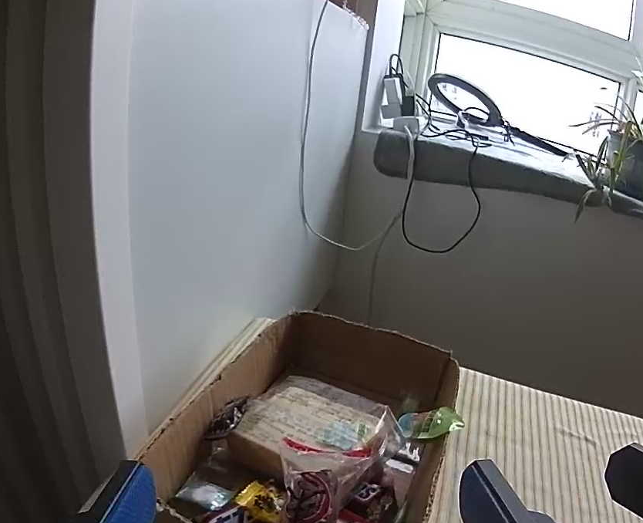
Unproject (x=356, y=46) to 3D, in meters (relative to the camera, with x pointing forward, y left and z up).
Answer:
(0.733, -0.059, 0.360)

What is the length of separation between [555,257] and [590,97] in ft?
2.950

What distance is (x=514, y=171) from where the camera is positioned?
77.9 centimetres

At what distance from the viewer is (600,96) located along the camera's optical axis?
131.8cm

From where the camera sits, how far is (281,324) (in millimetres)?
437

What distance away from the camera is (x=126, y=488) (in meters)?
0.090

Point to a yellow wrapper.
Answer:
[260,502]

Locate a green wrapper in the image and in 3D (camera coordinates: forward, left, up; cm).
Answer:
(433,423), at (32.5, -8.3, -11.6)

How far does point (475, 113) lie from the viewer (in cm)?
137.4

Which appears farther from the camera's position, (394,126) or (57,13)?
(394,126)

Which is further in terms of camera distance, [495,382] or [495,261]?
[495,261]

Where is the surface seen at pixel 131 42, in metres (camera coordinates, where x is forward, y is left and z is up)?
(0.251, 0.112, 0.138)

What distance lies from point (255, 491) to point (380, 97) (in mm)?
819

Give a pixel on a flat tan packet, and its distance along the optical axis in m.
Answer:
(302, 421), 0.323 m

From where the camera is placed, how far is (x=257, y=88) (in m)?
0.443

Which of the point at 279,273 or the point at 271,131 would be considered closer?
the point at 271,131

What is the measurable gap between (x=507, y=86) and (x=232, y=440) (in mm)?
1470

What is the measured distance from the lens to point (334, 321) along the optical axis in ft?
1.480

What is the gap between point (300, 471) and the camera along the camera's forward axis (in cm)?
25.3

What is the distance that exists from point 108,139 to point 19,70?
0.083 m
